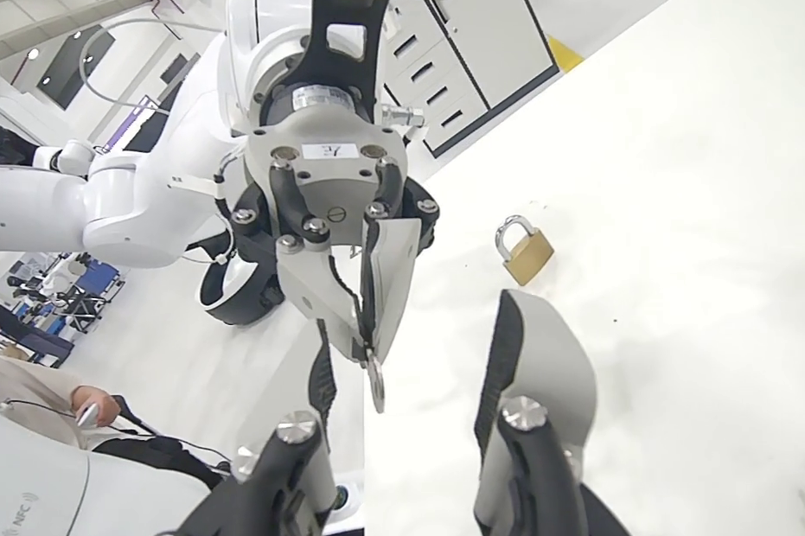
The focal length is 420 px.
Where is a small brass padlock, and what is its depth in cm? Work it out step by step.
Pixel: (531, 252)
Edge pixels: (504, 264), (539, 229)
Span in the image = √((539 - 504)² + (264 - 229)²) = 49 px
Physical span ≈ 4.2 cm
Depth = focal length × physical span / span in the image = 420 × 4.2 / 49 = 36.0 cm
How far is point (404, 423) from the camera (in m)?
0.39
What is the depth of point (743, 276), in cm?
26.1
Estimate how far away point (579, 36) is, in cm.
212.8
